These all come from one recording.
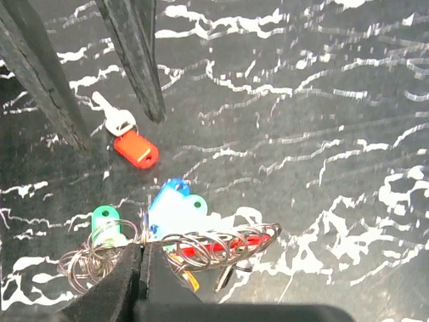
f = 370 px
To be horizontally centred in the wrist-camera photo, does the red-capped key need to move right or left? right
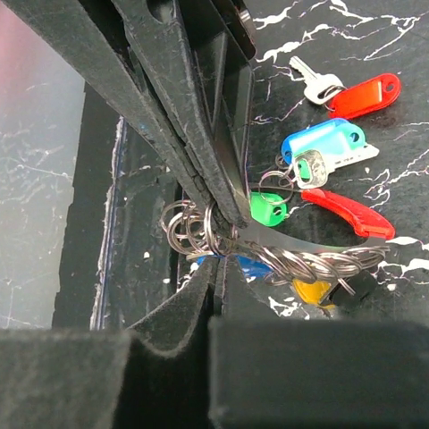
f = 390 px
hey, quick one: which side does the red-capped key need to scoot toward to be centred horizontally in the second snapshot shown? left
